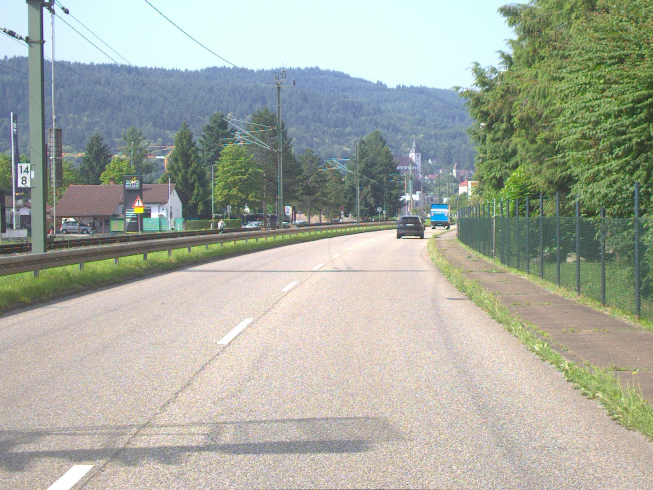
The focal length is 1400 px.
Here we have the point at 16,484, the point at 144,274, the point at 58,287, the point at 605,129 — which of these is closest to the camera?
the point at 16,484

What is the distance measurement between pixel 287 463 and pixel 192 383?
13.4 feet

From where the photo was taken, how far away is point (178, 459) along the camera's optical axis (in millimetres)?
8685

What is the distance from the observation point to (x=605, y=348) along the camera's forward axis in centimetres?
1519

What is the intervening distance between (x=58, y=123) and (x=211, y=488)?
29745mm

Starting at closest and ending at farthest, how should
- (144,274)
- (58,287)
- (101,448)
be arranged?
(101,448)
(58,287)
(144,274)

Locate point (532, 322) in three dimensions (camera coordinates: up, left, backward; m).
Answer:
(-1.01, -2.71, -18.35)

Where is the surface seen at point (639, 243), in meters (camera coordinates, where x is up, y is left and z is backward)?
(0.02, -4.66, -20.79)

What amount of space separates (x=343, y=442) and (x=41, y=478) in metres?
2.19

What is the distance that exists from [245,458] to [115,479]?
101 centimetres

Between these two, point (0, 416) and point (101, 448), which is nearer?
point (101, 448)

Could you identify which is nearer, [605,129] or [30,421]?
[30,421]

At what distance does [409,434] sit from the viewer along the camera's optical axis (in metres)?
9.80

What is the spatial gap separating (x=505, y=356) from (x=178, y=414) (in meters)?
5.48

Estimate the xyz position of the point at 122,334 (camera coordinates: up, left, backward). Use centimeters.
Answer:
(-111, 255, -1747)

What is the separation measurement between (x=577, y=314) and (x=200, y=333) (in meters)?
5.72

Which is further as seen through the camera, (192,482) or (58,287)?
(58,287)

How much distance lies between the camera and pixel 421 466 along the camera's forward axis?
28.0 feet

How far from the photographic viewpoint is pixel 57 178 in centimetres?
3648

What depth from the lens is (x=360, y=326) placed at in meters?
18.9

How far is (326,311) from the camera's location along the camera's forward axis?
72.4 feet

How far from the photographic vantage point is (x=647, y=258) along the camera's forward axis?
21258mm

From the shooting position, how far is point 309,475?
8228 mm
